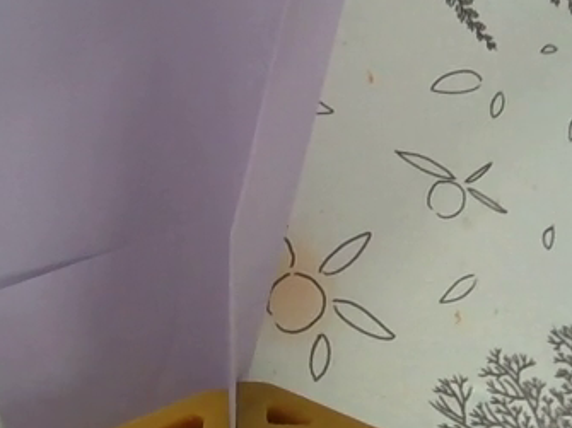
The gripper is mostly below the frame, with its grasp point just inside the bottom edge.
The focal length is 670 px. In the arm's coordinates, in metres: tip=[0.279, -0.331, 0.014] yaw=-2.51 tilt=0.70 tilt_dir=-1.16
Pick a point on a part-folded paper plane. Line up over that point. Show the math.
Part-folded paper plane: at (128, 52)
Going straight down, the gripper lands at: (227, 415)
Error right in the picture ≈ -0.014 m
Error up in the picture ≈ 0.056 m
Picture right, in the arm's axes = (cos(yaw), sin(yaw)) = (cos(-2.51), sin(-2.51)) = (-0.807, -0.590)
Picture up, in the arm's axes = (-sin(yaw), cos(yaw)) = (0.590, -0.807)
Move = error right × picture right + error up × picture up = -0.014 × (-0.807, -0.590) + 0.056 × (0.590, -0.807) = (0.044, -0.037) m
Goal = tip + move = (0.279, -0.331) + (0.044, -0.037) = (0.323, -0.368) m
Length of the move = √(0.044² + (-0.037)²) = 0.057 m
Already lined up (within 0.02 m)? 0.057 ≥ 0.02, so no
